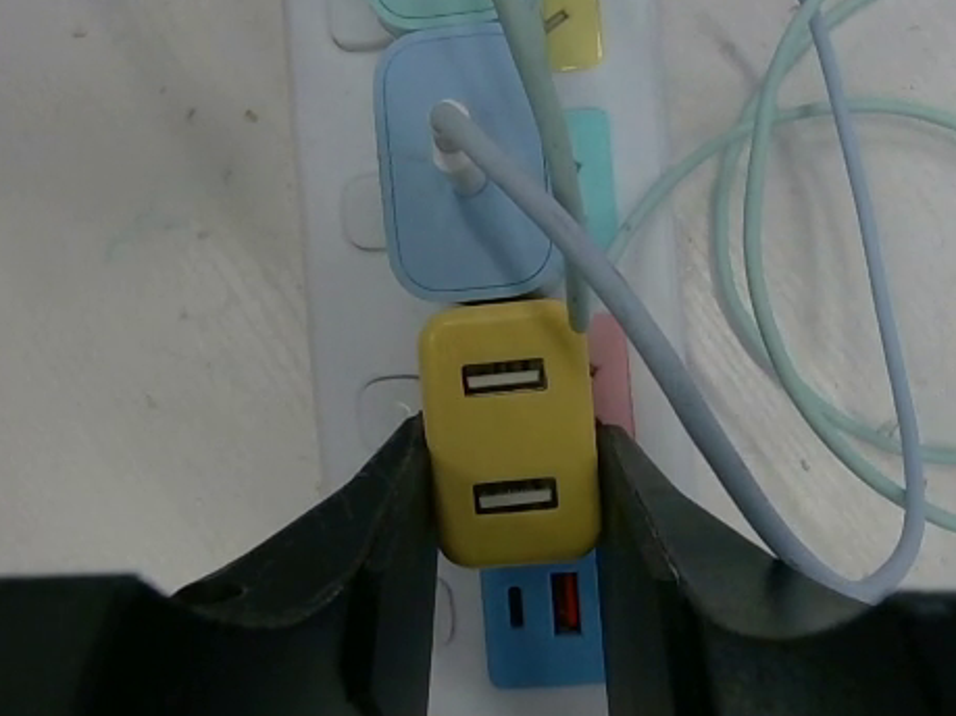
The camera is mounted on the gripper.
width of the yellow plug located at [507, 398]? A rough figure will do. 1 inch.
